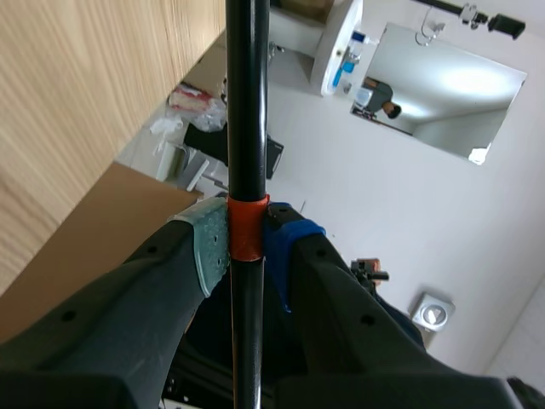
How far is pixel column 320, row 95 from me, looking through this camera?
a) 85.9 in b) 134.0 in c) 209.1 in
a
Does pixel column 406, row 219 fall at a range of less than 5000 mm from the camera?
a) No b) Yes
b
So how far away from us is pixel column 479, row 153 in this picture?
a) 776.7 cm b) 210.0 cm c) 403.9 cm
b
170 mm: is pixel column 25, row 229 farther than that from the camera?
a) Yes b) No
a
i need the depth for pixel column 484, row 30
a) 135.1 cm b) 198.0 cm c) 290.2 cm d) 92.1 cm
b
